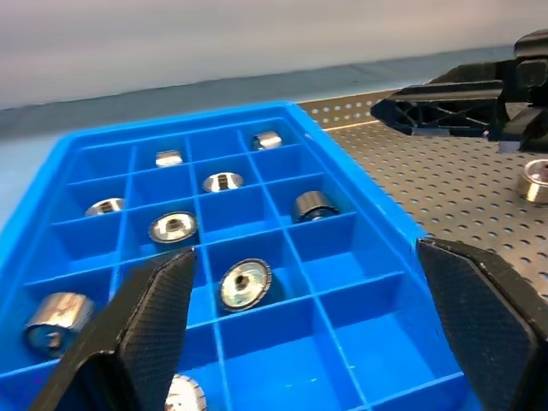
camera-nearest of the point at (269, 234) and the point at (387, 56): the point at (269, 234)
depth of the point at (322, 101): 0.406m
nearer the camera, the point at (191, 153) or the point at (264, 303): the point at (264, 303)
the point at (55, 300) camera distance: 0.177m
